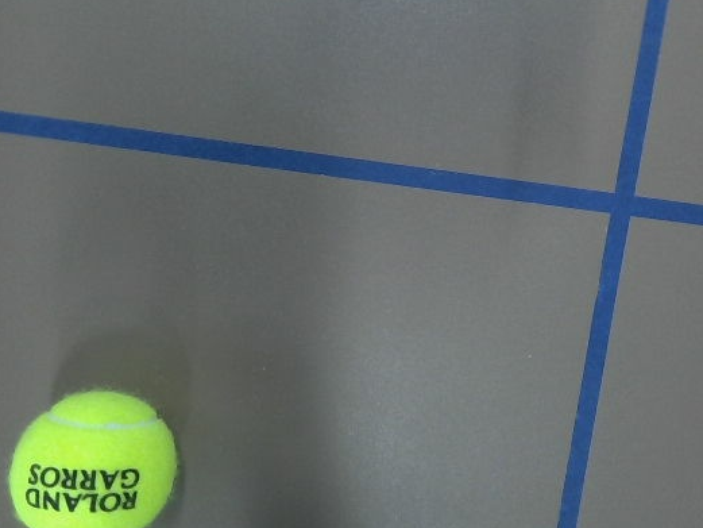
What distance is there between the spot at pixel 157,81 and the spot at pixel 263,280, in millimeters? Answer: 108 millimeters.
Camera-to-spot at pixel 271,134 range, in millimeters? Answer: 305 millimeters.
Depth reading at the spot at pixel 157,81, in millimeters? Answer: 304 millimeters.
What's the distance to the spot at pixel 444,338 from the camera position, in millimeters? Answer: 312 millimeters.
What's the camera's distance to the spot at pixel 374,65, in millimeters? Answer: 300 millimeters.
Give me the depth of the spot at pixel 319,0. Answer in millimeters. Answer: 297 millimeters.
